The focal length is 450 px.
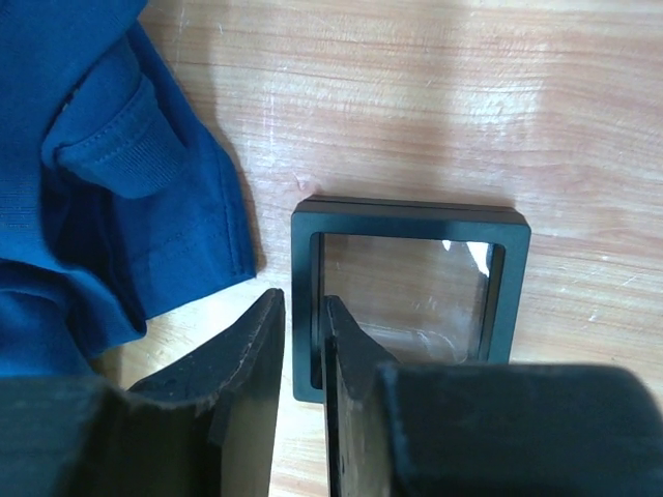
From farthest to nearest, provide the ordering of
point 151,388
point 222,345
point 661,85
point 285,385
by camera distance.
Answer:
point 285,385
point 661,85
point 222,345
point 151,388

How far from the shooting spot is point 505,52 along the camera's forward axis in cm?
12.9

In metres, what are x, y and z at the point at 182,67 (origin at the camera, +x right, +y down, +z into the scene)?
(-0.050, -0.061, 0.148)

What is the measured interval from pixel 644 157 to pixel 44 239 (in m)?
0.177

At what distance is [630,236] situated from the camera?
139 mm

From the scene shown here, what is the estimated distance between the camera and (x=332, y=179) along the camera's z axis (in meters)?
0.151

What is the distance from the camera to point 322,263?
0.158 m

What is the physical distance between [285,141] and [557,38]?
8.6 cm

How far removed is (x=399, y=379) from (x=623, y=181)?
0.133m

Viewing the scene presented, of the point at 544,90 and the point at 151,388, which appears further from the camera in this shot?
the point at 544,90

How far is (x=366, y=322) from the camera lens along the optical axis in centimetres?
16.6

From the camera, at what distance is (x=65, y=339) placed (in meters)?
0.151

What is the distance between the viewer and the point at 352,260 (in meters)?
0.159

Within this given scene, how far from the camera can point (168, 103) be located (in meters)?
0.143

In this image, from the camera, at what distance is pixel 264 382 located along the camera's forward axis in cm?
10.4

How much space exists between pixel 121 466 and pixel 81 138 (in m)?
0.106

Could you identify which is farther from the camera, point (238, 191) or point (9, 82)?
point (238, 191)

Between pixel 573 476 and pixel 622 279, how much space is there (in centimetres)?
13.8

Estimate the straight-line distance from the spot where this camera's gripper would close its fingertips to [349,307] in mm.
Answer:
24

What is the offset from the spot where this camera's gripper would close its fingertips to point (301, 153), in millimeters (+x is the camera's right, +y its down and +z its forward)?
(0, -49, 1)

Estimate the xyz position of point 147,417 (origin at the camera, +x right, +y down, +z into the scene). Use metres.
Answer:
(-0.018, 0.017, 0.043)

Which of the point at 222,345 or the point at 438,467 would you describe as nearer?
the point at 438,467

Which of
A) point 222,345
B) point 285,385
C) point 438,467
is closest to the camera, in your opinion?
point 438,467

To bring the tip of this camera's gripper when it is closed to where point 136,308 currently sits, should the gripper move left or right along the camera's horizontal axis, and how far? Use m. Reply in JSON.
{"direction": "left", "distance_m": 0.068}

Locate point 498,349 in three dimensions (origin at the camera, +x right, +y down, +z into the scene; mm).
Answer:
(56, 34, 149)

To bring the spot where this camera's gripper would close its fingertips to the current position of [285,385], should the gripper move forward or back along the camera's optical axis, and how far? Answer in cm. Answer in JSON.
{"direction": "forward", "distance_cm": 3.4}
